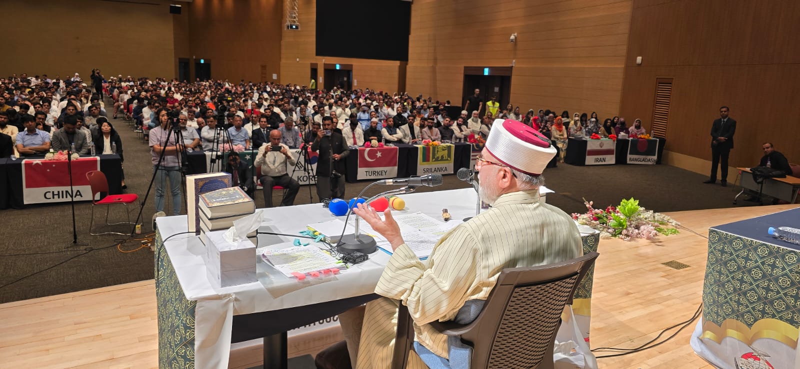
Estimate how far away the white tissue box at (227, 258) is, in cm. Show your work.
Edge pixels: (226, 230), (226, 287)
Real size: about 21.8 cm
Apparent size = 287 - 230 = 57 px
Focal length: about 540 px
Distance = focal length * real size / apparent size = 540 * 21.8 / 57 = 206.5 cm
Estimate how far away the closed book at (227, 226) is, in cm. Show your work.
Edge pixels: (200, 227), (258, 230)
Real size: about 24.4 cm
Apparent size = sqrt((258 - 200)^2 + (230 - 227)^2) = 58 px
Distance = focal length * real size / apparent size = 540 * 24.4 / 58 = 227.2 cm
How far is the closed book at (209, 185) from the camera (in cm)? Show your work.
Edge pixels: (198, 174), (198, 232)
Real size: about 27.4 cm
Apparent size = 232 - 174 = 58 px
Distance = focal length * real size / apparent size = 540 * 27.4 / 58 = 255.1 cm
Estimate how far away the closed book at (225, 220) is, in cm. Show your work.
Edge pixels: (200, 213), (251, 214)
Real size: about 21.3 cm
Apparent size = sqrt((251 - 200)^2 + (214 - 213)^2) = 51 px
Distance = focal length * real size / apparent size = 540 * 21.3 / 51 = 225.5 cm
